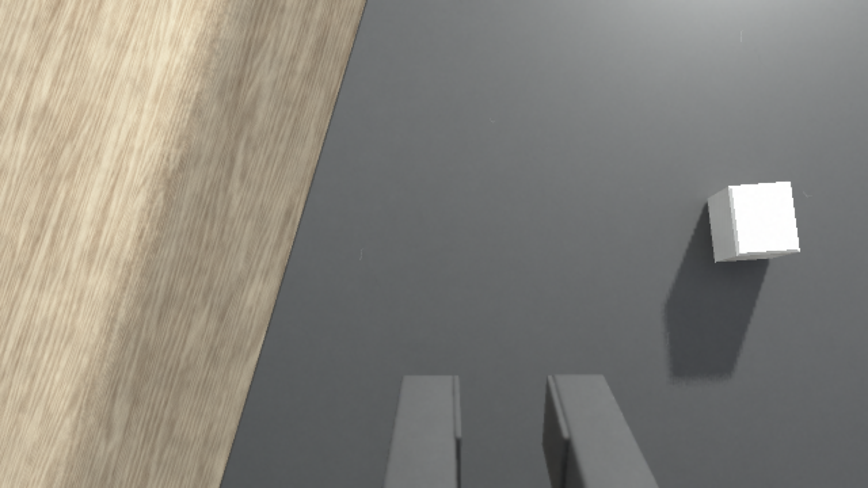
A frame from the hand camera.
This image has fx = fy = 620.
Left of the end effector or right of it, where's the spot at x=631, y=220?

Right

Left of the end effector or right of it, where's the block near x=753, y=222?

Right

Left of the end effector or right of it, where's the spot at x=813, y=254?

Right

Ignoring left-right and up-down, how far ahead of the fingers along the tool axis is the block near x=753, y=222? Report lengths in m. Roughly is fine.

0.21 meters

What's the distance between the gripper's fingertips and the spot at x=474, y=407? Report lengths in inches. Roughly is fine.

10 inches

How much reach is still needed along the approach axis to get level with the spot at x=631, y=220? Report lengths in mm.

253 millimeters

